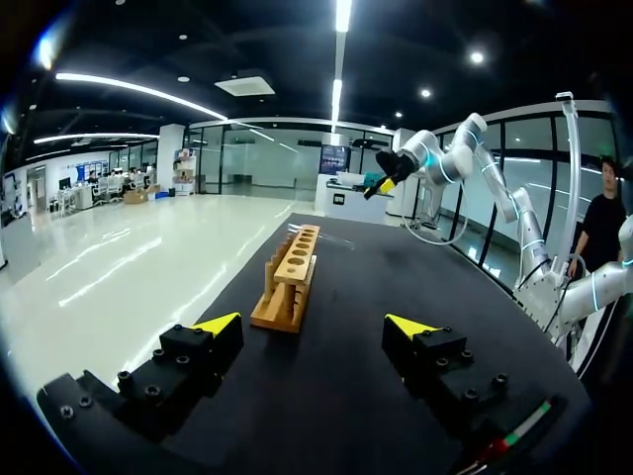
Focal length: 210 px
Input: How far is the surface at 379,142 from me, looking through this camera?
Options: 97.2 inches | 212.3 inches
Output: 212.3 inches
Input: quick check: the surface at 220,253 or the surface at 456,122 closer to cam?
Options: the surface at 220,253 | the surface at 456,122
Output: the surface at 220,253
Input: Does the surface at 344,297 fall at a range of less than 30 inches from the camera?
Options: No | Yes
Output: Yes
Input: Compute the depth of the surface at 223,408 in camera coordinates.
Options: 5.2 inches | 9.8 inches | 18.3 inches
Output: 5.2 inches
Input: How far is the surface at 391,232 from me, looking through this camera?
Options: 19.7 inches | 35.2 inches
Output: 35.2 inches
